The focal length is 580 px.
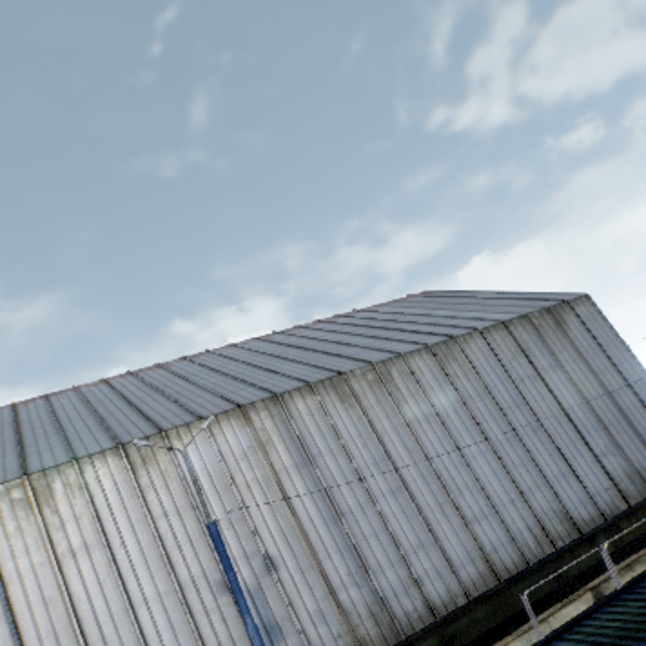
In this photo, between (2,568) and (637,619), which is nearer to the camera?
(637,619)

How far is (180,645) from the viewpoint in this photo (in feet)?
51.4

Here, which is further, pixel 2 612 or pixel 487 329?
pixel 487 329

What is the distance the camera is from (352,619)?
56.5 feet

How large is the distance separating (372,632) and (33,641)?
9.91m

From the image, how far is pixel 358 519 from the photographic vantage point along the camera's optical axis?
1932cm

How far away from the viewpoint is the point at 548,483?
22083 millimetres

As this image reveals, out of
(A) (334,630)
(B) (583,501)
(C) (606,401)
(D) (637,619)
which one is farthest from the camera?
(C) (606,401)

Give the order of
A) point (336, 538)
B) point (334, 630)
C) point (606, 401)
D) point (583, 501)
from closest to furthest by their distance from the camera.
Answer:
point (334, 630) < point (336, 538) < point (583, 501) < point (606, 401)

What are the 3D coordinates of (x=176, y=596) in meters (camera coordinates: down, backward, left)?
(8.26, -16.46, 4.43)

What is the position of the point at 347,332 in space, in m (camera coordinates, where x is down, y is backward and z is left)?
(0.73, -30.61, -1.28)

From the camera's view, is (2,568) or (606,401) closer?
(2,568)

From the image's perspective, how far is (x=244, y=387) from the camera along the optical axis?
77.2 feet

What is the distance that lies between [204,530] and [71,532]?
12.8 feet

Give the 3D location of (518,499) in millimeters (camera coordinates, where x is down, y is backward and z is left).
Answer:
(6864, -21357, -7520)

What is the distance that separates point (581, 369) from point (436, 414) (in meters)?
8.24

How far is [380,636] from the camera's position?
56.1 feet

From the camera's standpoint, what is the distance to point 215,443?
19.7m

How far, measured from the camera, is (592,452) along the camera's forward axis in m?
23.5

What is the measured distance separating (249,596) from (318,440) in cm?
608

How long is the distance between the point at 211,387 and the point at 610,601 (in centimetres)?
1739

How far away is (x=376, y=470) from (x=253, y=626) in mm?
8739

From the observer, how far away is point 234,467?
1942 cm
